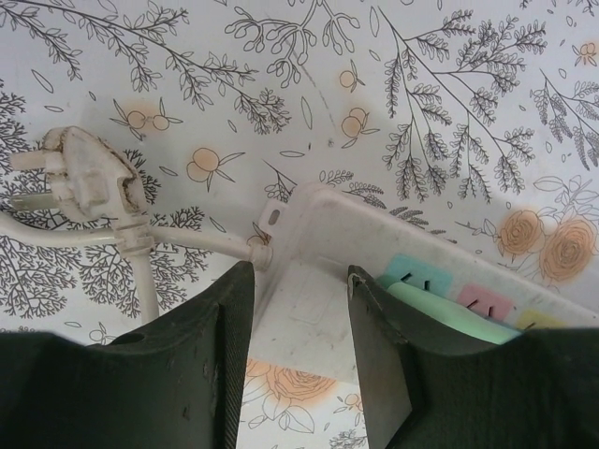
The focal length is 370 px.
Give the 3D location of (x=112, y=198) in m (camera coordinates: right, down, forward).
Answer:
(-0.069, -0.010, 0.137)

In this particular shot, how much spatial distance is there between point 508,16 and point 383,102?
7.3cm

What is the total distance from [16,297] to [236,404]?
106mm

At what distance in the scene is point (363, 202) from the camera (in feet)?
0.58

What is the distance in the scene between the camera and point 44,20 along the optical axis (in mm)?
127

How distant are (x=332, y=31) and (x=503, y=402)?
151 millimetres

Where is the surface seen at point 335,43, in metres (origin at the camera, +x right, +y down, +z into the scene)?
(0.017, -0.077, 0.154)

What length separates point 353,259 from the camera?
14.9cm

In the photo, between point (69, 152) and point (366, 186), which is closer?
point (69, 152)

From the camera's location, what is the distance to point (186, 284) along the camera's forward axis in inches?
6.61

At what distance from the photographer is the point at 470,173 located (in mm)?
188

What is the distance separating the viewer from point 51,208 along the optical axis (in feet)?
0.47

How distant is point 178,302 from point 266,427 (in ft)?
0.30

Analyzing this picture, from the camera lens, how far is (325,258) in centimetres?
14.6

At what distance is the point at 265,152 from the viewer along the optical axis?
0.16m

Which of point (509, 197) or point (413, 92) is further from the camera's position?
point (509, 197)

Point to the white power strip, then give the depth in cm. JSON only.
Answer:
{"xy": [318, 243], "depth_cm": 14.4}

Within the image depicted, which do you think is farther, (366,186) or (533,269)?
(533,269)
